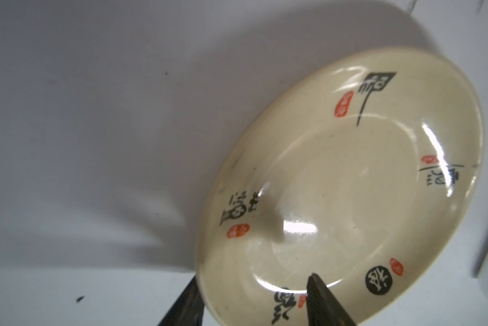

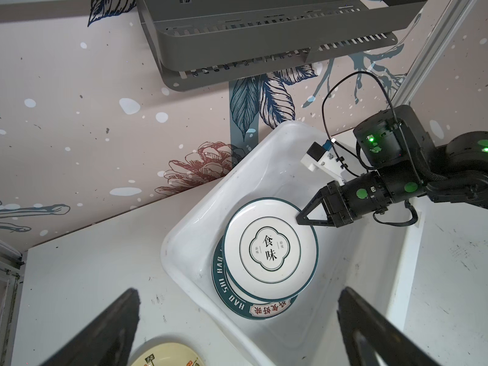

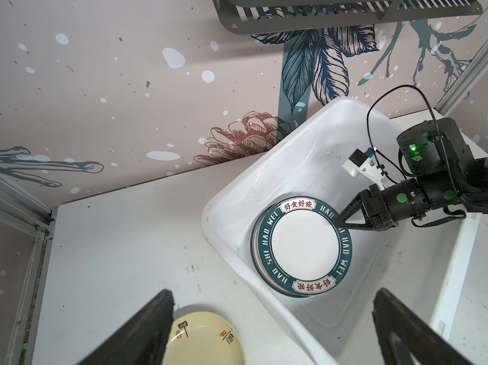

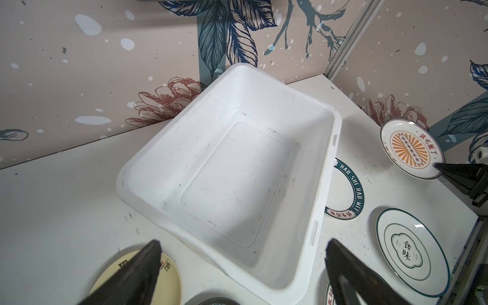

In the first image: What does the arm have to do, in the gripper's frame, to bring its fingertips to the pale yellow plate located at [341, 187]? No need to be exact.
4 centimetres right, 4 centimetres up, 2 centimetres forward
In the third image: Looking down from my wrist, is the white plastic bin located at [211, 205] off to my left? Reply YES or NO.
YES
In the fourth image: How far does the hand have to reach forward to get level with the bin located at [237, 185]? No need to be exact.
29 centimetres
